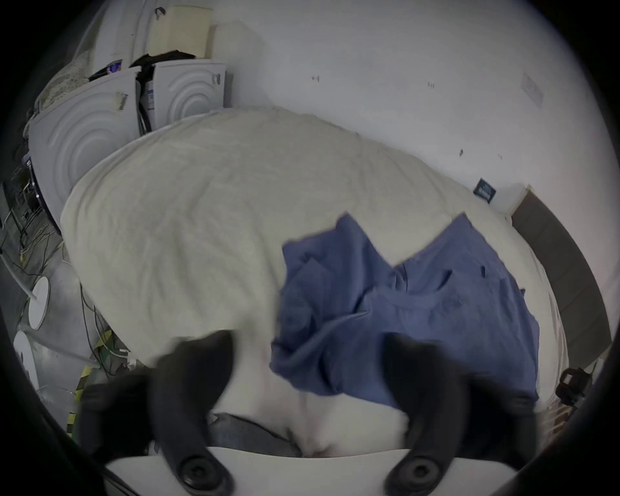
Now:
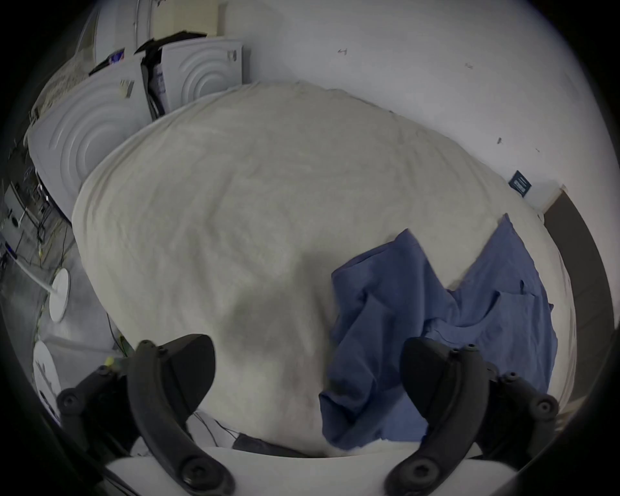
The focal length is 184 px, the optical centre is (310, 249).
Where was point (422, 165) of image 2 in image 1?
[377, 174]
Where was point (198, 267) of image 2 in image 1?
[177, 244]
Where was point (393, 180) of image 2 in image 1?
[346, 185]
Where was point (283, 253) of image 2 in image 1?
[245, 235]
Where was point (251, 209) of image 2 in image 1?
[223, 204]
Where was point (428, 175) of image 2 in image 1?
[380, 182]
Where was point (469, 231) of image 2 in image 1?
[419, 223]
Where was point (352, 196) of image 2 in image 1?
[307, 196]
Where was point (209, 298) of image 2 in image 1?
[183, 266]
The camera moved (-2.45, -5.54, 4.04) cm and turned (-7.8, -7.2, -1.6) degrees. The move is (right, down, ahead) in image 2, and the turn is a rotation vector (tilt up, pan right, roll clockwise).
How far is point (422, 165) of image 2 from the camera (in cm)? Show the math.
In image 1: (377, 174)
Lens distortion: too large to triangulate
Estimated depth ~ 34.4 cm
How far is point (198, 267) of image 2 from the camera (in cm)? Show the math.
In image 1: (177, 244)
Lens distortion: too large to triangulate
Estimated depth ~ 16.7 cm
